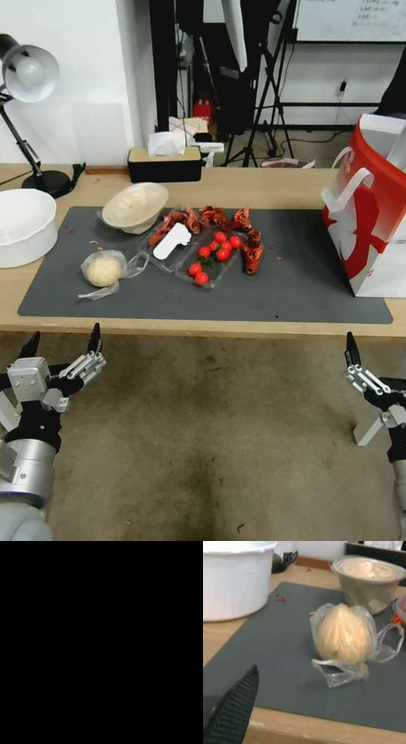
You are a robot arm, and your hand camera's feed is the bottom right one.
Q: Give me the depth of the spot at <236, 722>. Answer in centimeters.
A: about 10.0 centimeters
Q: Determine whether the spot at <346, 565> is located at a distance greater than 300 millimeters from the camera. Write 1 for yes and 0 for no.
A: 1
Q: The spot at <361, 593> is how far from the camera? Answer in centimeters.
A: about 43.9 centimeters
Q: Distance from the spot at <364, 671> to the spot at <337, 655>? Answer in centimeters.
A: about 4.0 centimeters
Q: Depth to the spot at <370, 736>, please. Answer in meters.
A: about 0.237 meters
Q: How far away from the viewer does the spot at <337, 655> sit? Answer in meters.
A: about 0.306 meters
